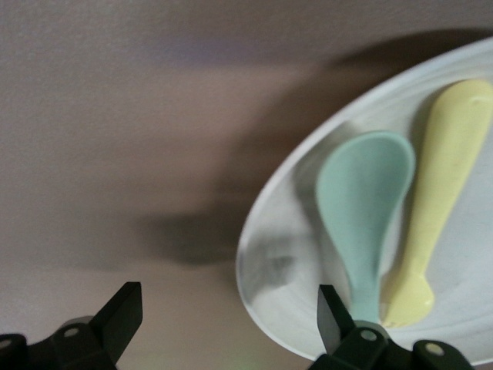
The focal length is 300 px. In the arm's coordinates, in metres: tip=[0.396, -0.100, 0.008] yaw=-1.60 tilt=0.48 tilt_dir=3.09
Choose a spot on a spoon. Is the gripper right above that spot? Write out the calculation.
Spoon: pixel (461, 113)
Spot straight below the gripper: (231, 279)
Offset right in the image ~ 0.089 m
Offset up in the image ~ 0.105 m
Image right, in the arm's axes = (cos(yaw), sin(yaw)) = (cos(-1.60), sin(-1.60)) = (-0.029, -1.000)
Image up, in the arm's axes = (-sin(yaw), cos(yaw)) = (1.000, -0.029)
Move = offset right * image right + offset up * image up = 0.089 * (-0.029, -1.000) + 0.105 * (1.000, -0.029) = (0.102, -0.092) m
Target = tip + move = (0.396, -0.100) + (0.102, -0.092) = (0.498, -0.192) m
Length of the move = sqrt(0.102**2 + (-0.092)**2) = 0.137 m
Lined up (within 0.02 m)? 0.137 >= 0.02, so no
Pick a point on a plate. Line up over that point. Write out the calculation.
Plate: pixel (286, 256)
Spot straight below the gripper: (231, 279)
Offset right in the image ~ 0.031 m
Offset up in the image ~ 0.024 m
Image right, in the arm's axes = (cos(yaw), sin(yaw)) = (cos(-1.60), sin(-1.60)) = (-0.029, -1.000)
Image up, in the arm's axes = (-sin(yaw), cos(yaw)) = (1.000, -0.029)
Move = offset right * image right + offset up * image up = 0.031 * (-0.029, -1.000) + 0.024 * (1.000, -0.029) = (0.023, -0.032) m
Target = tip + move = (0.396, -0.100) + (0.023, -0.032) = (0.419, -0.132) m
Length of the move = sqrt(0.023**2 + (-0.032)**2) = 0.039 m
Lined up already (within 0.02 m)? 0.039 >= 0.02, so no
